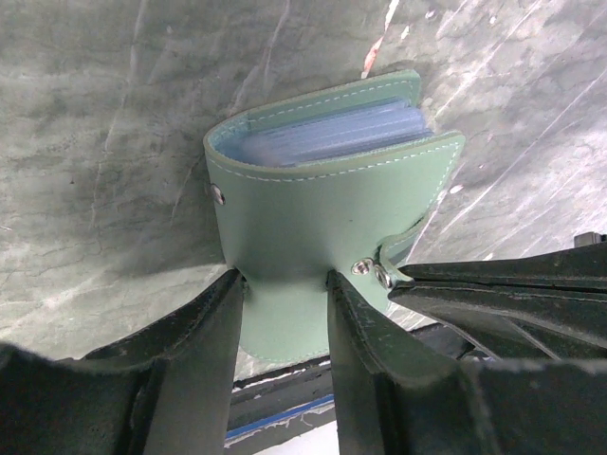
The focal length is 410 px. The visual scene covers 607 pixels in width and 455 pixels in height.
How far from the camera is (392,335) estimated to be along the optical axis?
0.285 feet

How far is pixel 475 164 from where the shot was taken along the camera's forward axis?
192 mm

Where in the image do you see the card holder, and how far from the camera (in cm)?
(320, 203), 11.6 cm

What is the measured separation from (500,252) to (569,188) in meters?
0.060

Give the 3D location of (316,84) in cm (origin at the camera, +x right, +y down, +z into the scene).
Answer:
(0.4, -4.2, 12.1)

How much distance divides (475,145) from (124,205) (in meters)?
0.146

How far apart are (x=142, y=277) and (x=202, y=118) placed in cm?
6.3

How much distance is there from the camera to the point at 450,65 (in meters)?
0.141

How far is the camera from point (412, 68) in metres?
0.134

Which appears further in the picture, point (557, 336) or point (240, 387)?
point (240, 387)

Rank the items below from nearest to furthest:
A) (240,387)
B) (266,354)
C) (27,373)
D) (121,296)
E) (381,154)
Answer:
1. (27,373)
2. (381,154)
3. (121,296)
4. (266,354)
5. (240,387)

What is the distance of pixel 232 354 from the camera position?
0.121 m

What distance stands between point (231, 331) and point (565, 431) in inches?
3.86

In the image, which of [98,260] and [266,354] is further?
[266,354]

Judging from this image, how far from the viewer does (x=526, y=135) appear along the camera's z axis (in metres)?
0.196

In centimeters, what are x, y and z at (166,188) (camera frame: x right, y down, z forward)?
(-4.1, -1.2, 12.1)

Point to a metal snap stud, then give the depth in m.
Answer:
(361, 268), 0.146 m

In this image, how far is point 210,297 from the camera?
4.33 inches

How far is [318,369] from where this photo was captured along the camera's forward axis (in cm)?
27.3
